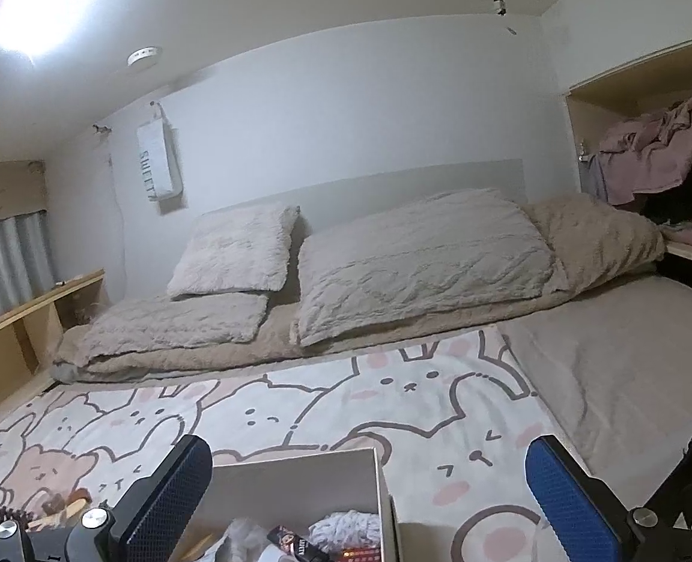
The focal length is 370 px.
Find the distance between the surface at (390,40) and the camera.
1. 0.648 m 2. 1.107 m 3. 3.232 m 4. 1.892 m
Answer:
2. 1.107 m
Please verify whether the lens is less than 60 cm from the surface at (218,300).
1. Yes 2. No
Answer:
2. No
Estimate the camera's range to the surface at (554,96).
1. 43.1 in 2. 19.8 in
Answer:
1. 43.1 in
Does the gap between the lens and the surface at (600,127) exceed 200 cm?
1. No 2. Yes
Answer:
1. No
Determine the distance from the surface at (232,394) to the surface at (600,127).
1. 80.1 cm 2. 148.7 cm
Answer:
2. 148.7 cm
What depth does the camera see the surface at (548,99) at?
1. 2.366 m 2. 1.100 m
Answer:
2. 1.100 m
